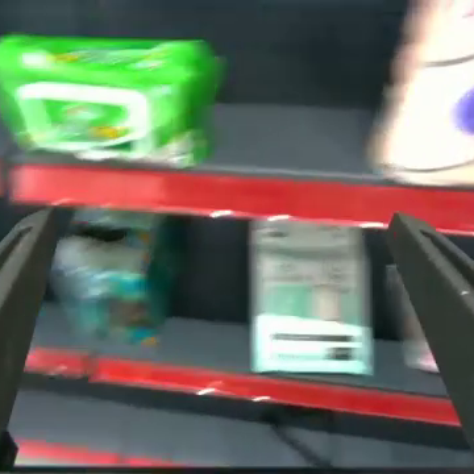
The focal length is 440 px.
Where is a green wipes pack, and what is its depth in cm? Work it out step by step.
Pixel: (102, 99)
Edge pixels: (93, 158), (97, 39)
Span in pixels = √((97 - 93)² + (158 - 39)²) = 119 px
Real span ≈ 10.9 cm
Distance = focal length · real span / span in pixels = 440 · 10.9 / 119 = 40.3 cm
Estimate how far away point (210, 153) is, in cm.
43.7
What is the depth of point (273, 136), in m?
0.458
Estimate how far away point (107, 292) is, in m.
0.674
